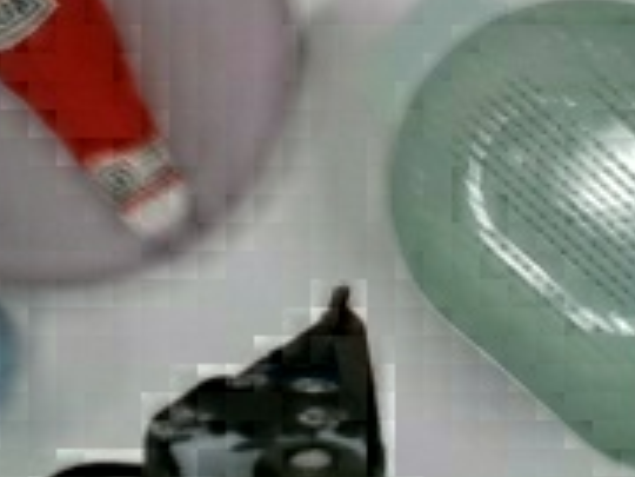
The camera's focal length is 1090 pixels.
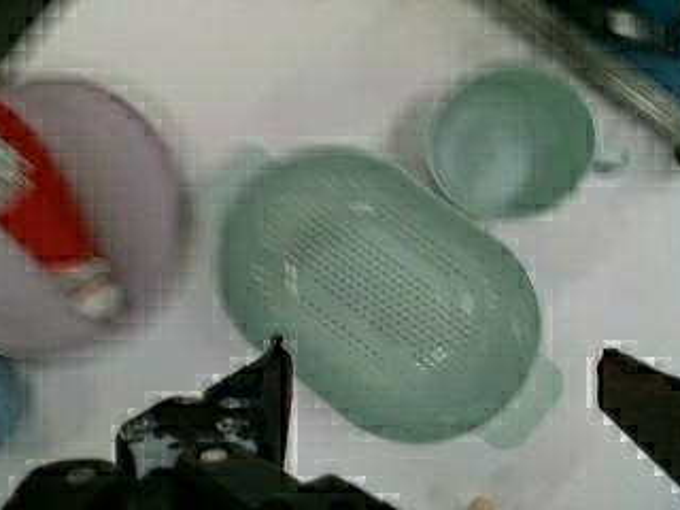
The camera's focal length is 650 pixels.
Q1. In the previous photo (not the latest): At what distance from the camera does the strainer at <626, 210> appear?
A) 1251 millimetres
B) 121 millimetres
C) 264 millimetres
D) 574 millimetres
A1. D)

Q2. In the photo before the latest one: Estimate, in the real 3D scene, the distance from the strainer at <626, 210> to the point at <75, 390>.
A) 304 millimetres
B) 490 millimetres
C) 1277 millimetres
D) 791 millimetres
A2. A)

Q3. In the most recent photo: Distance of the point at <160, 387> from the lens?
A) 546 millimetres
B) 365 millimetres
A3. A)

